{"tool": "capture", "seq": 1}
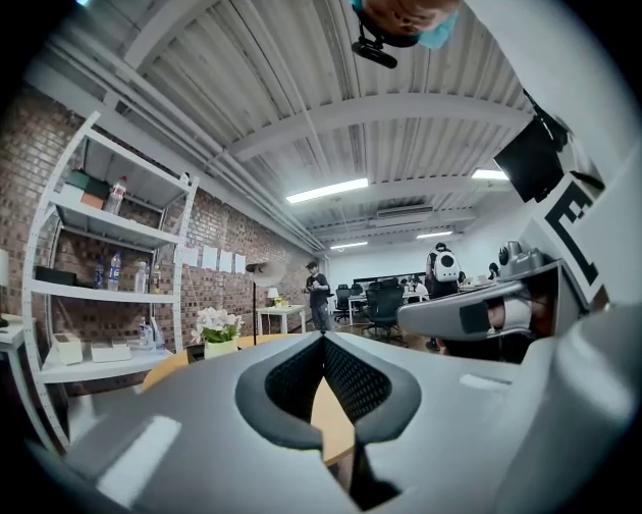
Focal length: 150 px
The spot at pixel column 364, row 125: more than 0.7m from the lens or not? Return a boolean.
True
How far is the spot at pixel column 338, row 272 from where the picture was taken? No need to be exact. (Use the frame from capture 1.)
5.4m.
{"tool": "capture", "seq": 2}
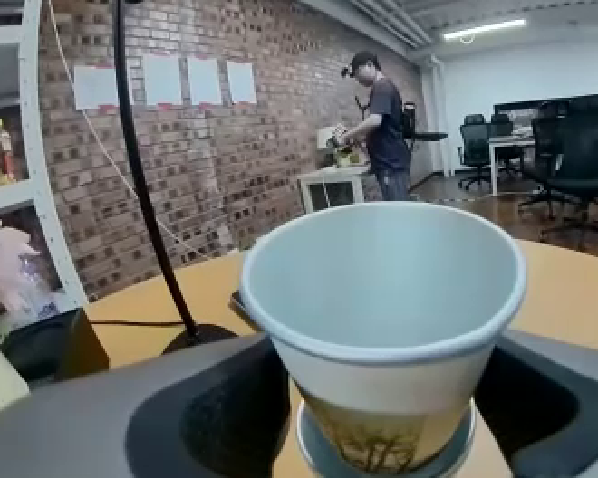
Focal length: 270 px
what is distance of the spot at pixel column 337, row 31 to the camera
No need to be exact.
2.4m.
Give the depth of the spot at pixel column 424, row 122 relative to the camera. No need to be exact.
4.2m.
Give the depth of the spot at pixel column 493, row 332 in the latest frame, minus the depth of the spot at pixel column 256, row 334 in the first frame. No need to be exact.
-2.3m.
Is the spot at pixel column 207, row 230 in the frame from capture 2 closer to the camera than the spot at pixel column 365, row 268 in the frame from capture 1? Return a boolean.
True
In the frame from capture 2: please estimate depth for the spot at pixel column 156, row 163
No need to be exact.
1.4m.
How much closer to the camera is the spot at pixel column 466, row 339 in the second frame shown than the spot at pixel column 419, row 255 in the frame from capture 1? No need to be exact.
4.6m.
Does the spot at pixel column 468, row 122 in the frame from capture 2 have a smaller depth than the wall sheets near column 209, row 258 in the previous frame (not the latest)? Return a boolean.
False
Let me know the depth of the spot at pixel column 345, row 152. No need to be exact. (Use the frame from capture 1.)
2.0m.
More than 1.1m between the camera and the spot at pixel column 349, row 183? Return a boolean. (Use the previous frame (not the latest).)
True
